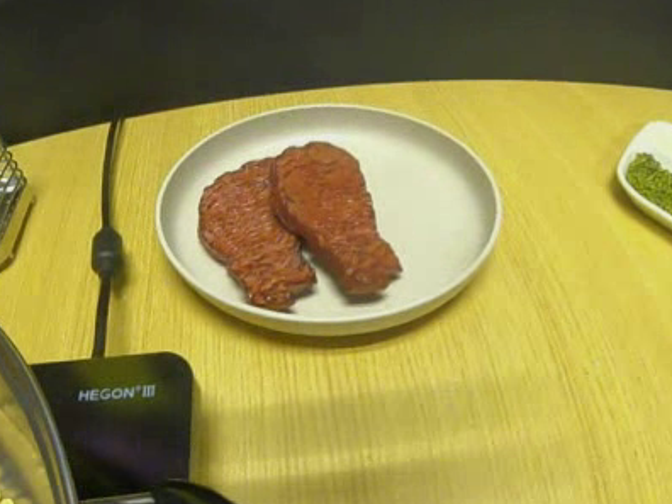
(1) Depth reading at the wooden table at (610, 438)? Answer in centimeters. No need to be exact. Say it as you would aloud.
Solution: Twenty-eight centimetres.
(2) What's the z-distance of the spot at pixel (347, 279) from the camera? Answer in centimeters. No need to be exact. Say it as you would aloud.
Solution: Thirty-three centimetres.
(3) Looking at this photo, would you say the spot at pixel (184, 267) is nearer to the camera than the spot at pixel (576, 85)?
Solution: Yep.
